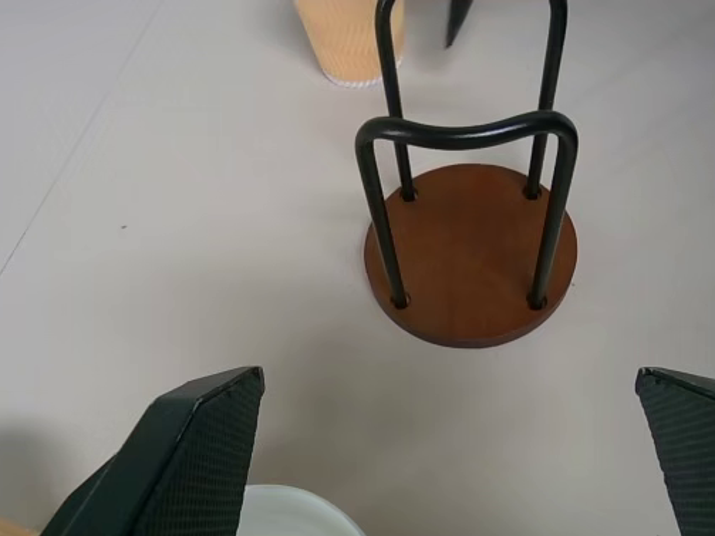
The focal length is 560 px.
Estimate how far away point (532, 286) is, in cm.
24.0
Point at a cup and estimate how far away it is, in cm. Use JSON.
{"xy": [337, 24], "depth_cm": 30.3}
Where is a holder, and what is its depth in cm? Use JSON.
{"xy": [464, 235], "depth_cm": 27.5}
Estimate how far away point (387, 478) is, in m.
0.244
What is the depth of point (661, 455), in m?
0.098
